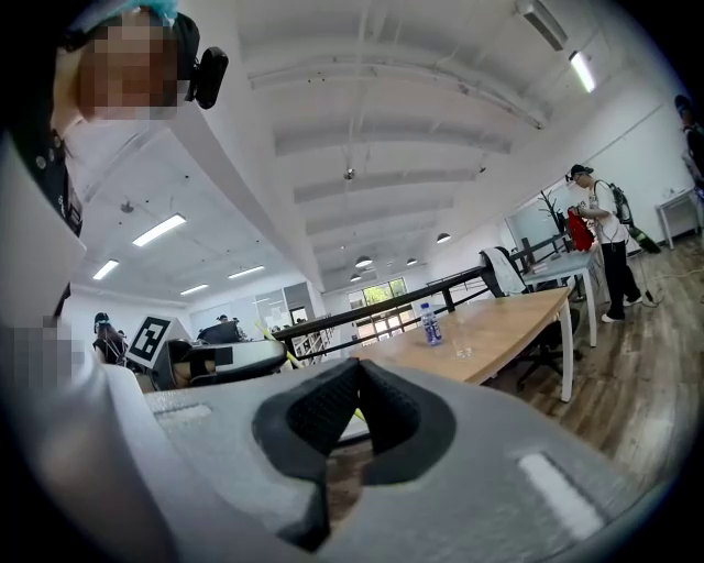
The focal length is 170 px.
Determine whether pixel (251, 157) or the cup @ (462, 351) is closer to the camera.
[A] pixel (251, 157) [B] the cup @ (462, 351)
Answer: [B]
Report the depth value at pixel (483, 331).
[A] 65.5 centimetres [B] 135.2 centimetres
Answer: [A]
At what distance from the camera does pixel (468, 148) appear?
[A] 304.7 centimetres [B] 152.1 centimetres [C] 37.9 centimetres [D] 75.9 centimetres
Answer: [A]
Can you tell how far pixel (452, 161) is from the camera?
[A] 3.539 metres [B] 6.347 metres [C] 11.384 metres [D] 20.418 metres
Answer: [A]
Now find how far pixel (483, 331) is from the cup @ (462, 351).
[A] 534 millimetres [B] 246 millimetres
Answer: [B]
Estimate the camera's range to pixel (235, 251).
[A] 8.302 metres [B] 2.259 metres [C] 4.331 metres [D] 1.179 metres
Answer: [C]
